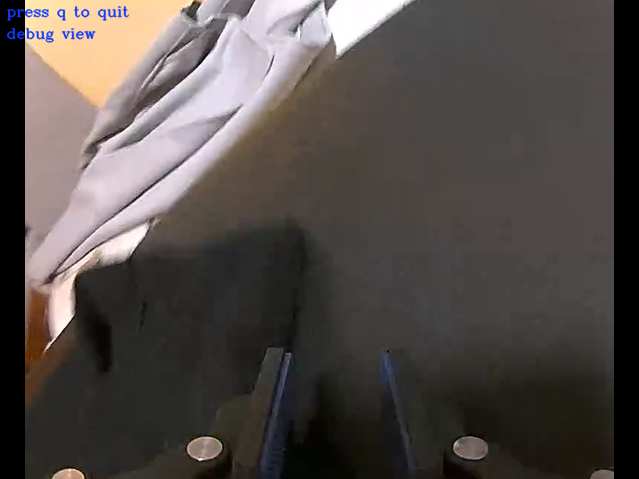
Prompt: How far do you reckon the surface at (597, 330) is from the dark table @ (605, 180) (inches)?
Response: 2.1

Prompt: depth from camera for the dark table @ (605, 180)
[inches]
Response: 5.2

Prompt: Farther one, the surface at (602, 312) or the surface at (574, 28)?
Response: surface at (574, 28)

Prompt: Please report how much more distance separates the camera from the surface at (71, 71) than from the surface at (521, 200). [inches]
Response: 22.5

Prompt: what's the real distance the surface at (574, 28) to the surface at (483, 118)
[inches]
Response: 2.5

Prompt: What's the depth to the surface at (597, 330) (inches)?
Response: 4.5

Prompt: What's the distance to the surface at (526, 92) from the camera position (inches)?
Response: 6.8

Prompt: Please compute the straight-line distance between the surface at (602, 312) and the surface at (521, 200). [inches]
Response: 2.1

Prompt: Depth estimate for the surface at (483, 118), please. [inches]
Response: 7.2

